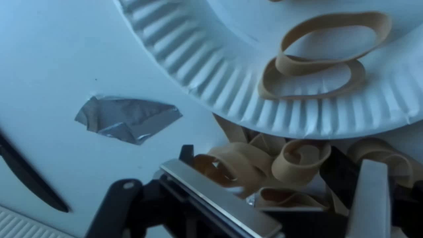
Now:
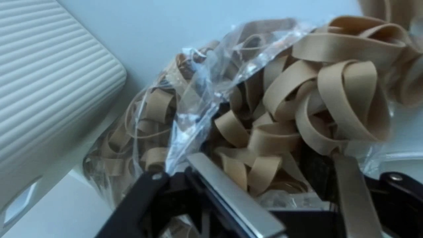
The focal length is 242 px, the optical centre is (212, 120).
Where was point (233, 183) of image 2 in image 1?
on the gripper
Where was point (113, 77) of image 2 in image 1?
out of view
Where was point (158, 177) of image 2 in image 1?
on the gripper
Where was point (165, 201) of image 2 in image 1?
on the gripper
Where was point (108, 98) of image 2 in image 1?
out of view
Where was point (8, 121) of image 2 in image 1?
out of view
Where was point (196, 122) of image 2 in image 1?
out of view
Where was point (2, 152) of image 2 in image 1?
out of view
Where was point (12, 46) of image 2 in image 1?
out of view
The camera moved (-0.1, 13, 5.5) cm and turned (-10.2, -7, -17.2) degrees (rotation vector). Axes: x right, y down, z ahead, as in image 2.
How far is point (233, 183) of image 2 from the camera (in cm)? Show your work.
In image 1: it moves with the camera, so can't triangulate
Depth ≈ 9.9 cm
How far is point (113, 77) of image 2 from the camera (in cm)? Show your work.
In image 1: out of view, so can't triangulate
Depth ≈ 22.0 cm
